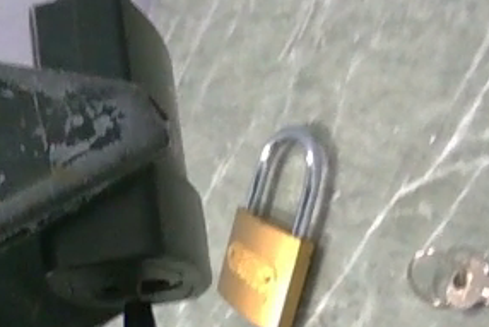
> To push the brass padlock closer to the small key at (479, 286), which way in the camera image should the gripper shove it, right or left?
right
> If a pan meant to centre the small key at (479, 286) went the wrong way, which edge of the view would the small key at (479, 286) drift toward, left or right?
right
